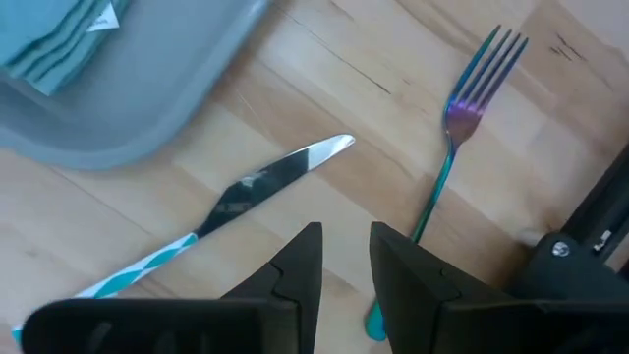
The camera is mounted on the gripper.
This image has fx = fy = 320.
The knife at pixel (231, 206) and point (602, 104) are 25 centimeters apart.
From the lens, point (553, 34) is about 20 centimeters away.
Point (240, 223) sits 20 centimeters from the camera.
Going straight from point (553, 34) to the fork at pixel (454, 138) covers 9 centimeters.
